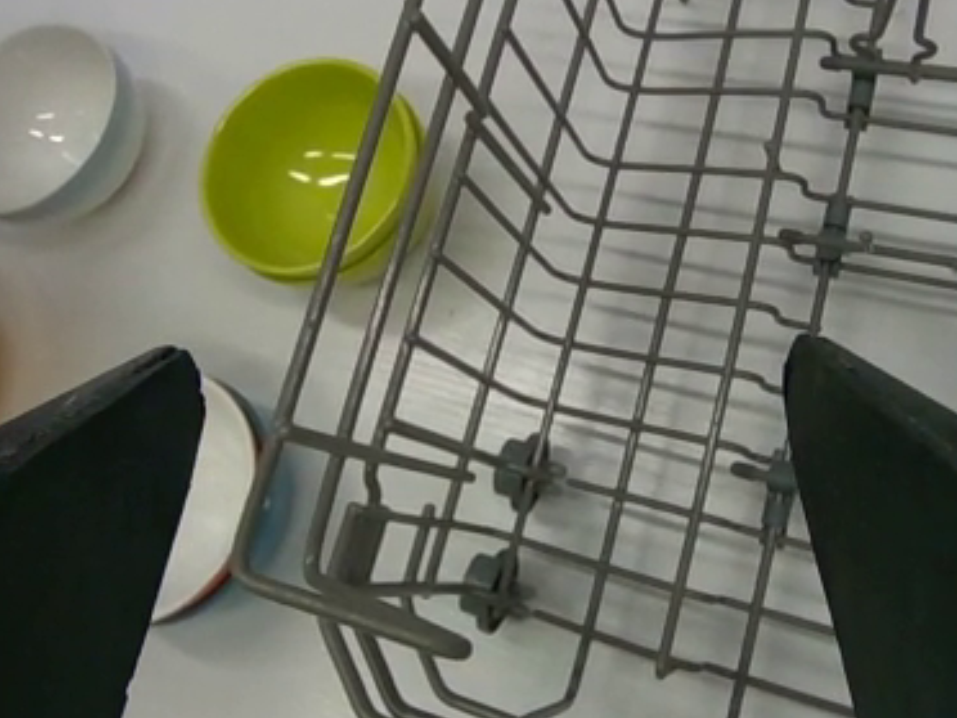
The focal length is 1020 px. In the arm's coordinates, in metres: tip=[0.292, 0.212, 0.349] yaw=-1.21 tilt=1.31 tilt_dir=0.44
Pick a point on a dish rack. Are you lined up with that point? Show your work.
Dish rack: at (850, 50)
Where the gripper would land if it went straight down: (737, 575)
Gap right in the picture ≈ 0.077 m
Gap up in the picture ≈ 0.234 m
Picture right, in the arm's axes = (cos(yaw), sin(yaw)) = (cos(-1.21), sin(-1.21)) = (0.353, -0.936)
Picture up, in the arm's axes = (-sin(yaw), cos(yaw)) = (0.936, 0.353)
Move = gap right × picture right + gap up × picture up = 0.077 × (0.353, -0.936) + 0.234 × (0.936, 0.353) = (0.246, 0.011) m
New position = tip + move = (0.292, 0.212) + (0.246, 0.011) = (0.538, 0.223) m
Length of the move = √(0.246² + 0.011²) = 0.246 m
Lined up (within 0.02 m)? 0.246 ≥ 0.02, so no
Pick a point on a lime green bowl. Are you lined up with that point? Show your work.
Lime green bowl: at (279, 160)
Where the gripper would land if it went straight down: (737, 575)
Gap right in the picture ≈ -0.210 m
Gap up in the picture ≈ 0.209 m
Picture right, in the arm's axes = (cos(yaw), sin(yaw)) = (cos(-1.21), sin(-1.21)) = (0.353, -0.936)
Picture up, in the arm's axes = (-sin(yaw), cos(yaw)) = (0.936, 0.353)
Move = gap right × picture right + gap up × picture up = -0.210 × (0.353, -0.936) + 0.209 × (0.936, 0.353) = (0.121, 0.270) m
New position = tip + move = (0.292, 0.212) + (0.121, 0.270) = (0.413, 0.482) m
Length of the move = √(0.121² + 0.270²) = 0.296 m
Lined up (within 0.02 m)? 0.296 ≥ 0.02, so no
